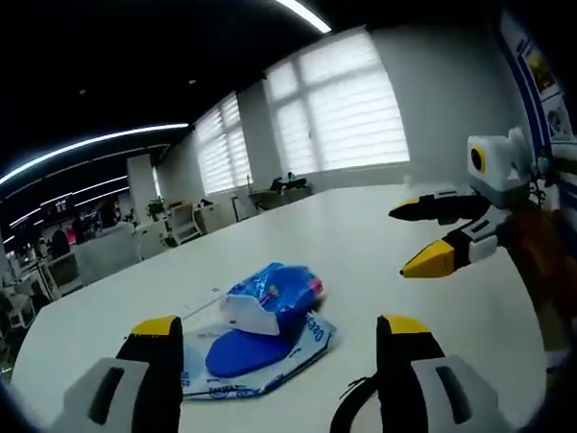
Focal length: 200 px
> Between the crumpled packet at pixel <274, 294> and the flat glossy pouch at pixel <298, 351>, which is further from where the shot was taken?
the crumpled packet
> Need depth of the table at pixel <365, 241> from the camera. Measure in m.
0.524 metres
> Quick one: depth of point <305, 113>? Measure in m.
2.370 metres
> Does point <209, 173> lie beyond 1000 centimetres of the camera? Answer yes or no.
no
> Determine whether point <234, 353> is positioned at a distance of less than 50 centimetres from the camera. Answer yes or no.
yes
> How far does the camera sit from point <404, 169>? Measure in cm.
179.2 centimetres
